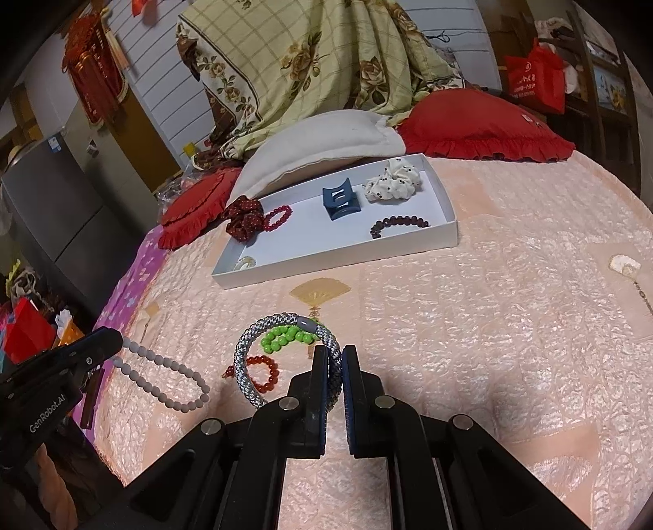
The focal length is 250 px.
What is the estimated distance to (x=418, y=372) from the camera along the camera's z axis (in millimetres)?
185

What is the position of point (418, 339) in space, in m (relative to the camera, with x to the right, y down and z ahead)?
(0.077, 0.042, 0.203)

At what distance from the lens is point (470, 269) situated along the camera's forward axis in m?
0.226

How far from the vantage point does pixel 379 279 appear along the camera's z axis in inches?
10.42

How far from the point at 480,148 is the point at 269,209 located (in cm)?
42.8

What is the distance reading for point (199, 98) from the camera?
882mm

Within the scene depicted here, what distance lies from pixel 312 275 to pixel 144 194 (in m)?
1.720

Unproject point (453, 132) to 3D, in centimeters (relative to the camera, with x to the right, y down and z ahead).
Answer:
(24.1, -30.4, 37.2)

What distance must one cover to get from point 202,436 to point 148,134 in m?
1.661

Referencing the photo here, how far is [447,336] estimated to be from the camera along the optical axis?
0.636 feet

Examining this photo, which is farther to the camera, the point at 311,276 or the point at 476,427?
the point at 311,276

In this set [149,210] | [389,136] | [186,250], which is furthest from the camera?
[149,210]

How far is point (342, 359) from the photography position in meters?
0.114

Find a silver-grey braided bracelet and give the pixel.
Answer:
(244, 348)

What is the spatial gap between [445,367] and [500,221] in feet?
0.643

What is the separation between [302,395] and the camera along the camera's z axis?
8.8 centimetres

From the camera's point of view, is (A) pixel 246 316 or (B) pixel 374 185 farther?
(B) pixel 374 185

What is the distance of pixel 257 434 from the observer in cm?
6.3
